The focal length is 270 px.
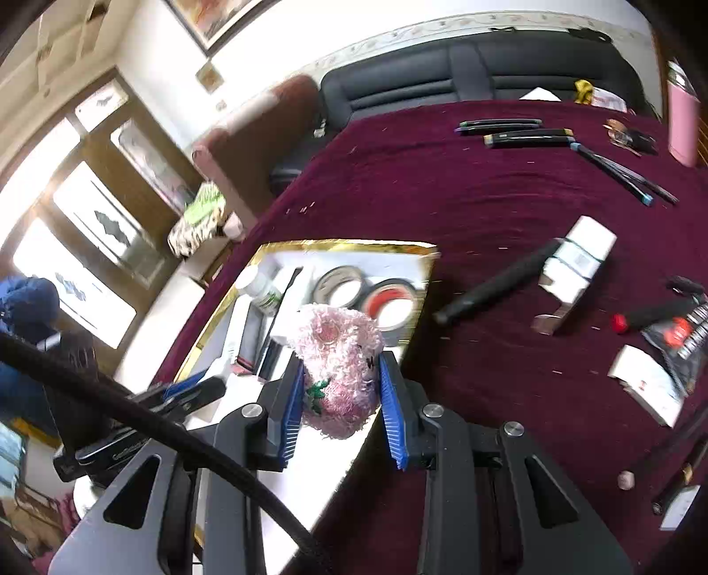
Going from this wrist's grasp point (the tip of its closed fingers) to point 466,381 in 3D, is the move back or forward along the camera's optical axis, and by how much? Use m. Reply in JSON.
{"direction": "forward", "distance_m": 0.047}

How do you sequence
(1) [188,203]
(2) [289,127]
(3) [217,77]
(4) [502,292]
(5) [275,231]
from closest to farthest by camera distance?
(4) [502,292]
(5) [275,231]
(2) [289,127]
(3) [217,77]
(1) [188,203]

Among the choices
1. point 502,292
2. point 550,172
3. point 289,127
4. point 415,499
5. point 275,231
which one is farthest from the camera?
point 289,127

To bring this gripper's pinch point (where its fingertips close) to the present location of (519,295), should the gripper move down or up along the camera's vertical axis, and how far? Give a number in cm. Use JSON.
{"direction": "up", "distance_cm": 3.3}

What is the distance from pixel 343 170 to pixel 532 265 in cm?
37.0

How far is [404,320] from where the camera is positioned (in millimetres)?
218

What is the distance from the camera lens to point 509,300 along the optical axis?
194 mm

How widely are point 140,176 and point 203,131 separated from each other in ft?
2.713

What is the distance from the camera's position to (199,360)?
277 mm

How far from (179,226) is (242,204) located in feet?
4.159

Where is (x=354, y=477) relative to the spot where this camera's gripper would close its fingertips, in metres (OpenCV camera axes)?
(0.010, 0.103, 0.040)

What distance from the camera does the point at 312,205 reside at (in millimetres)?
433

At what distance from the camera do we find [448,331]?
0.208 metres

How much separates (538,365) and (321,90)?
1.747 m

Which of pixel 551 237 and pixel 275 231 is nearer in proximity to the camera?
pixel 551 237

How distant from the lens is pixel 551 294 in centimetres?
17.7

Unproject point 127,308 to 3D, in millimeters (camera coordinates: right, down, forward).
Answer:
(-2197, 181, 2178)

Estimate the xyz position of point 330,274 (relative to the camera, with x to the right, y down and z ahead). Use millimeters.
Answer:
(-10, -17, 282)

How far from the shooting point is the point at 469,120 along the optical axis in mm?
388

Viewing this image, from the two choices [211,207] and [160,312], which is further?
[160,312]

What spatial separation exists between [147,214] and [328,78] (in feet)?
7.349

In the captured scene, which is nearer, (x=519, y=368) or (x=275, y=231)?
(x=519, y=368)

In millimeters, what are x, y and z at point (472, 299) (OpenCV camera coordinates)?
(107, 7, 202)

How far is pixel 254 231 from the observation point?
1.566 ft

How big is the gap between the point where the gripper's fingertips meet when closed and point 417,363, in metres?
0.098

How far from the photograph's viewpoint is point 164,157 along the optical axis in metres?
2.261

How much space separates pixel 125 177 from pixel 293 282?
9.716 feet
